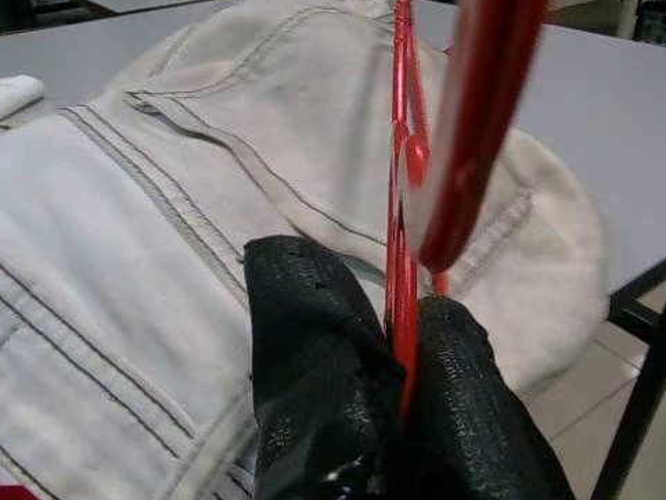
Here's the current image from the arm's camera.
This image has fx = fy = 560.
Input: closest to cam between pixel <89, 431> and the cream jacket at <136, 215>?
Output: Pixel <89, 431>.
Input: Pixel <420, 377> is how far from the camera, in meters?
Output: 0.071 m.
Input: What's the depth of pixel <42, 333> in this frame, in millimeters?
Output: 151 mm.
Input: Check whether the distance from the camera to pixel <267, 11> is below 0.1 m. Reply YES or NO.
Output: NO.
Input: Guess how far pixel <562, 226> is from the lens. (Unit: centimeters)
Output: 21.1 cm.
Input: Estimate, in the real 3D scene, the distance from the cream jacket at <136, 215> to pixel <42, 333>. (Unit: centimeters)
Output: 4.2 cm.
